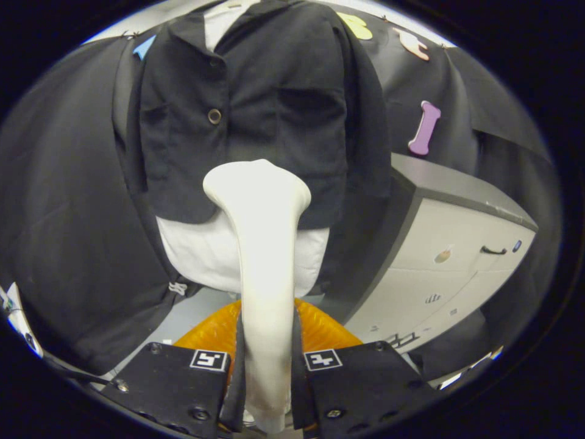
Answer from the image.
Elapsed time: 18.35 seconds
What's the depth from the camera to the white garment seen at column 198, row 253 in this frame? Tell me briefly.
33.2 centimetres.
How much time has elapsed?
The elapsed time is 18.35 seconds.
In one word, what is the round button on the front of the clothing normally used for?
Fastening
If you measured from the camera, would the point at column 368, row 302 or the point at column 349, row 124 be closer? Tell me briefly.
That's the point at column 349, row 124.
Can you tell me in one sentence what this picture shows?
A gripper holds a smooth white object with a flared end in front of a dark buttoned jacket.
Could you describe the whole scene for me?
A dark jacket with something white beneath it is in front of black fabric, and a gripper is holding a smooth white object towards it. A pale cabinet with a dark top edge stands to the right, and a few colourful shapes are on the black backdrop. The view is rounded and distorted, with dark corners.
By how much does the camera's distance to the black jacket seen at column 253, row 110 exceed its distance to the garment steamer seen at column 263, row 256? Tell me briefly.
11.0 centimetres behind.
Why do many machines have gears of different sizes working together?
Gears of different sizes let a machine trade speed for turning force, or the other way round.
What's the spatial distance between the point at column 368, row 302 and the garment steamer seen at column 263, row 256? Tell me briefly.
They're about 36.8 centimetres apart.
